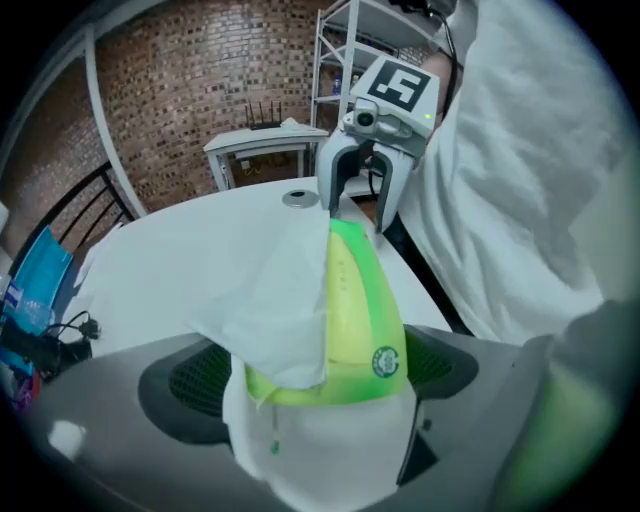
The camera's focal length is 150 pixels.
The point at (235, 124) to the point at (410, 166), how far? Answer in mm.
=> I'd say 1728 mm.
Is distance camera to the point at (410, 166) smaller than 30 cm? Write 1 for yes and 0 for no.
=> 1
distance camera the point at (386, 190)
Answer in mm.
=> Its depth is about 150 mm.
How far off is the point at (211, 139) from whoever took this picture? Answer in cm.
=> Roughly 106.3 cm from the viewpoint.
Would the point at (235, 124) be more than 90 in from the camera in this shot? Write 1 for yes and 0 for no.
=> 0
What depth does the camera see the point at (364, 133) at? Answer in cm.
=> Somewhere near 13.8 cm.
